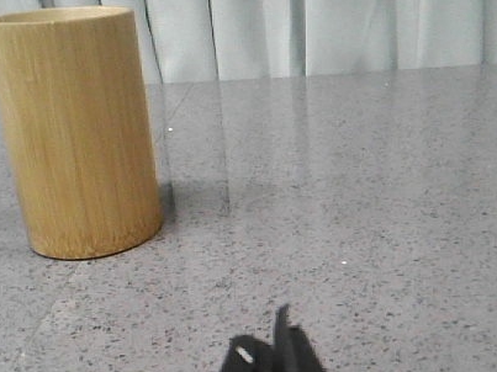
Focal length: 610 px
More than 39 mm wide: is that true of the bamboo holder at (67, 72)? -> Yep
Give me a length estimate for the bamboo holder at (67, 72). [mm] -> 148
